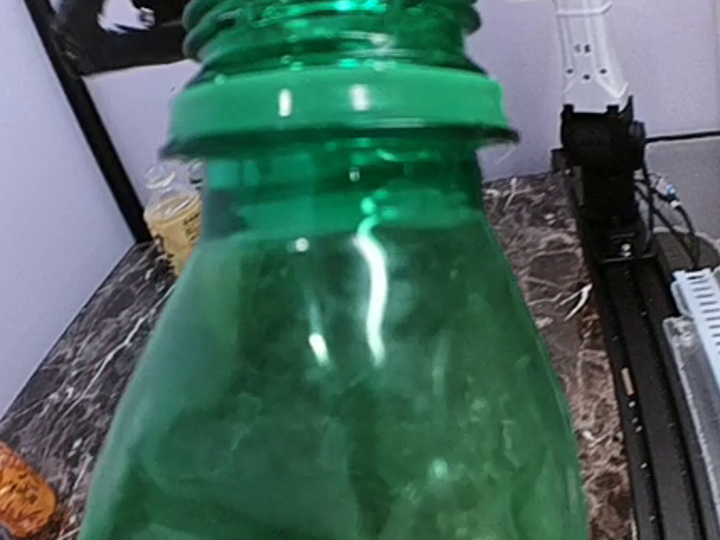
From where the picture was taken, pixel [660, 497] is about 0.34 meters away.
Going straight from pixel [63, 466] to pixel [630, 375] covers 0.56 meters.
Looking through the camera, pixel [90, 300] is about 0.84 meters away.
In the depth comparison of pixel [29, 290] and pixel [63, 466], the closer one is pixel [63, 466].
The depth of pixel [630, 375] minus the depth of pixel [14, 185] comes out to -0.31 meters.
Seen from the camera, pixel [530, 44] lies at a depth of 0.75 meters.
